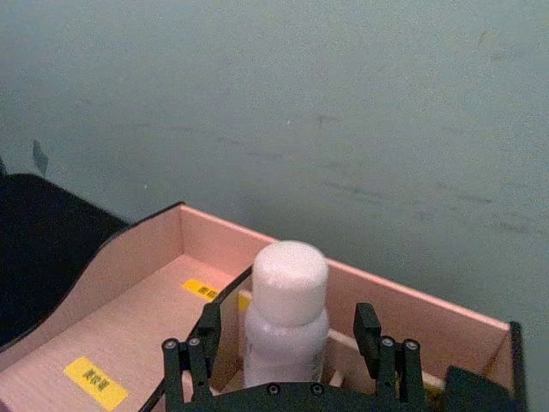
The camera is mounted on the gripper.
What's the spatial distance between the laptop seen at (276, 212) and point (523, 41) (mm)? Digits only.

no laptop in view

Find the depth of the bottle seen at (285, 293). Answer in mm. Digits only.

146

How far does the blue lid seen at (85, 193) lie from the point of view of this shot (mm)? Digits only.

not in frame

